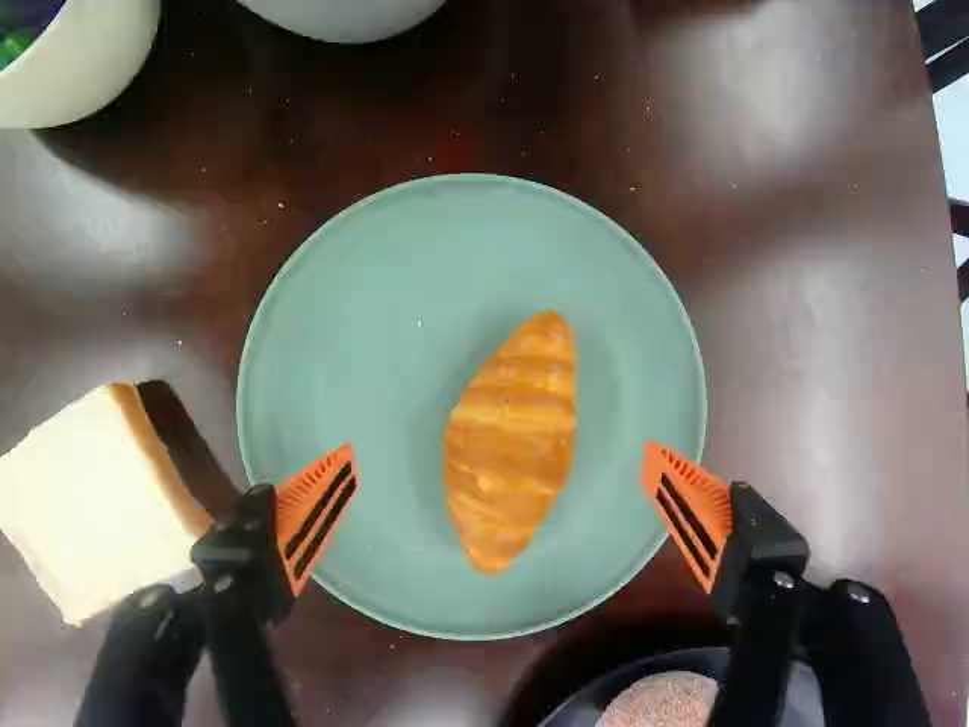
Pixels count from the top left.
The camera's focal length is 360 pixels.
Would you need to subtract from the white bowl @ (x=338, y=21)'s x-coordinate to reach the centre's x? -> No.
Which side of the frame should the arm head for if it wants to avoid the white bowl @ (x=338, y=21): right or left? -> Right.
